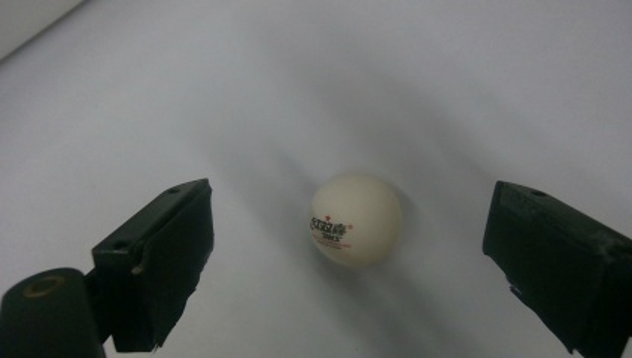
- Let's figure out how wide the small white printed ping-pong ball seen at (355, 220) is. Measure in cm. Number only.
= 3.7
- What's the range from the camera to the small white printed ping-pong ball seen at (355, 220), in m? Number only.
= 0.122
